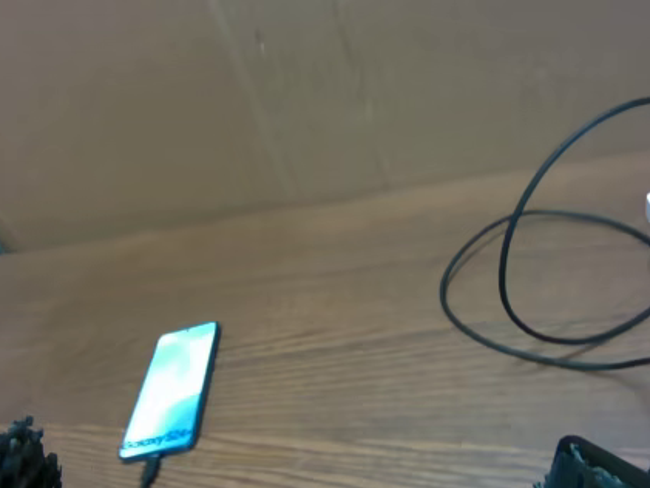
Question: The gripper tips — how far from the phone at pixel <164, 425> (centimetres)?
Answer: about 39.5 cm

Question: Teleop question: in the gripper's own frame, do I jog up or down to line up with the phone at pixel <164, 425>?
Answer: down

